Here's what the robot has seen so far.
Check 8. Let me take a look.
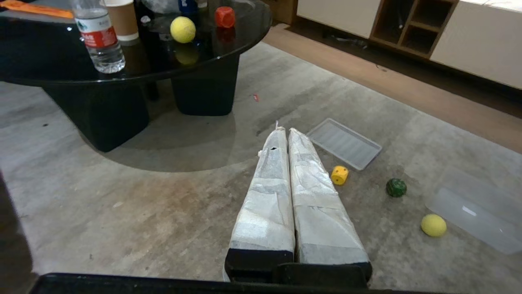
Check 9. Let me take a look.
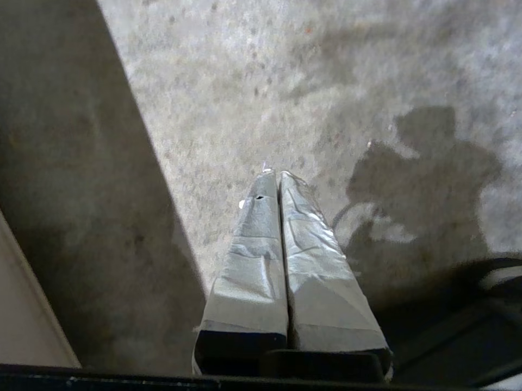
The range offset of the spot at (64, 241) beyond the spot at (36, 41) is 2.8 in.
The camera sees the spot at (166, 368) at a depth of 22.3 in.
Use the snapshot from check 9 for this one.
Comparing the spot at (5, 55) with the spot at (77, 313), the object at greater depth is the spot at (77, 313).
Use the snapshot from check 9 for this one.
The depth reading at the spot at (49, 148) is 18.5 in.
